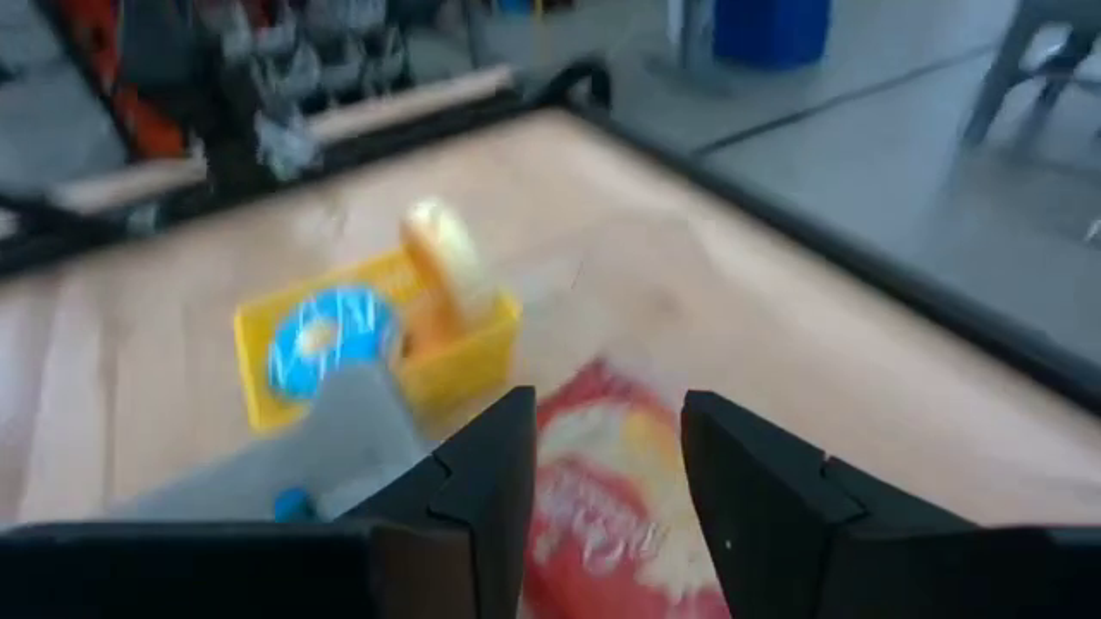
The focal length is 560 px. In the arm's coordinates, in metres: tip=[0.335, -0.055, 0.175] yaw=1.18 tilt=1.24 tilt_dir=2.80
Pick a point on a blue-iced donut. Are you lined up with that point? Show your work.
Blue-iced donut: at (338, 332)
Where the gripper would land if lowered vertically: below the picture
Offset right in the picture ~ -0.149 m
Offset up in the picture ~ 0.165 m
Picture right, in the arm's axes = (cos(yaw), sin(yaw)) = (cos(1.18), sin(1.18)) = (0.381, 0.925)
Picture up, in the arm's axes = (-sin(yaw), cos(yaw)) = (-0.925, 0.381)
Move = offset right * picture right + offset up * picture up = -0.149 * (0.381, 0.925) + 0.165 * (-0.925, 0.381) = (-0.209, -0.075) m
New position = tip + move = (0.335, -0.055) + (-0.209, -0.075) = (0.126, -0.130) m
Distance to move = sqrt((-0.209)**2 + (-0.075)**2) = 0.222 m
Lined up (within 0.02 m)? 0.222 >= 0.02, so no
